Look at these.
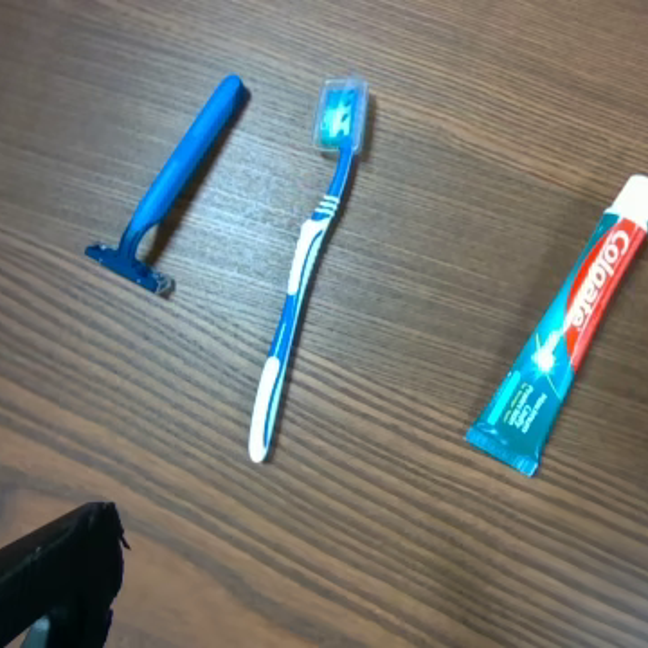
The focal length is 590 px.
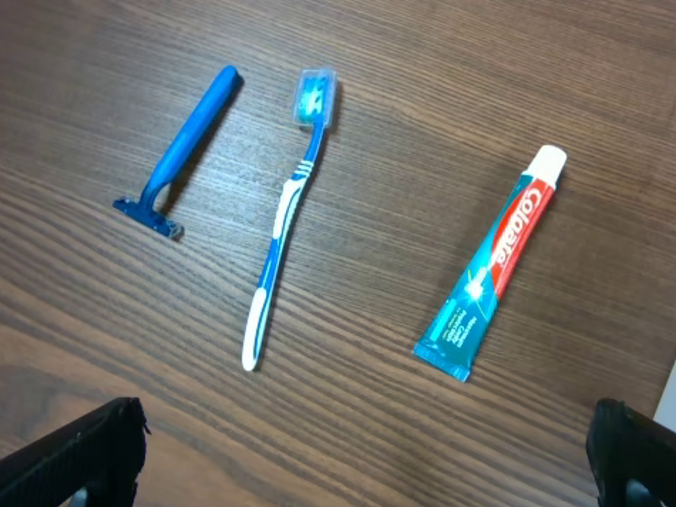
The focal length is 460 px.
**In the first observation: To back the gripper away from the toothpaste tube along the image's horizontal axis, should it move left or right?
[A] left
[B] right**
A

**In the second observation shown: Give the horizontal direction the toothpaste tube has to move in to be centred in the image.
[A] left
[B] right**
A

